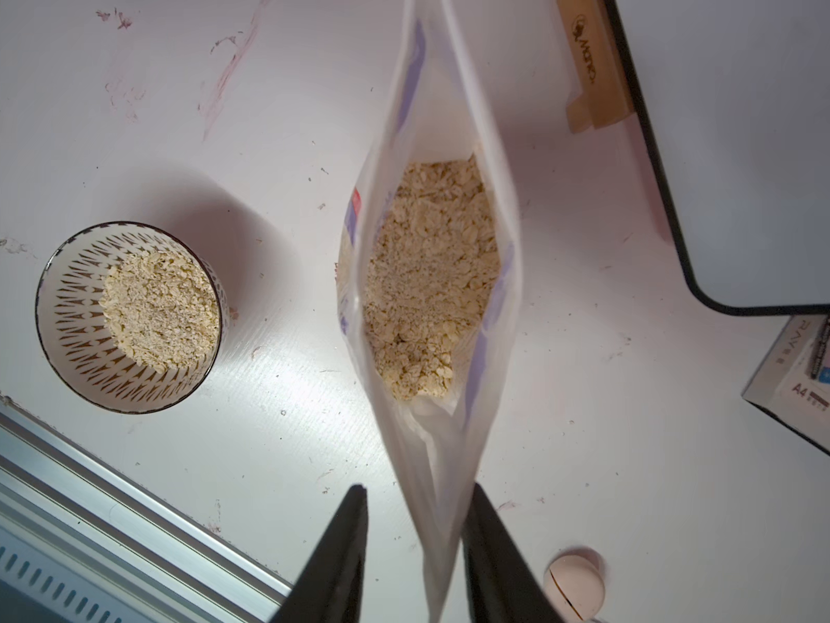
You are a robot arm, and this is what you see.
Prompt: I need to line up with the bowl at (x=74, y=334). How far sideways (cm)?
Response: It comes to 22.6 cm to the left.

Prompt: what's the forward distance to the bowl at (x=74, y=334) from the fingertips along the gripper's pointing direction
Give it in cm.
Response: 13.6 cm more.

